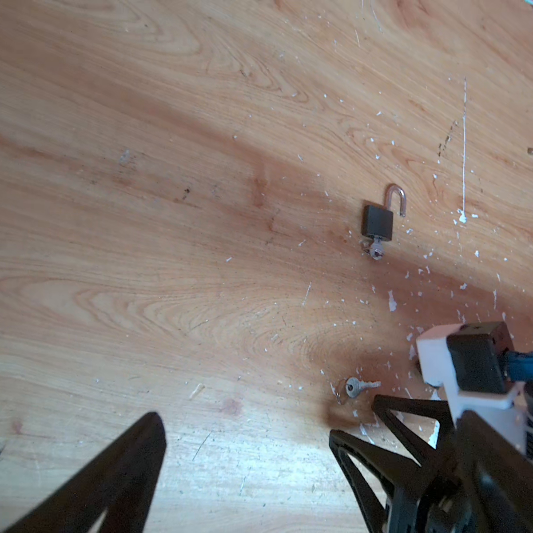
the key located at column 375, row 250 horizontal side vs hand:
right
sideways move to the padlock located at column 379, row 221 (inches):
right 2.9
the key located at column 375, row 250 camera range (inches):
11.7
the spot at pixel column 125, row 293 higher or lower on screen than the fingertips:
higher
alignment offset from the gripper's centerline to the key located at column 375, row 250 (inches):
right 2.8, down 1.6
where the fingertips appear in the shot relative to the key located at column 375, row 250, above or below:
below
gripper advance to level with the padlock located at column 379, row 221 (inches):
8.6
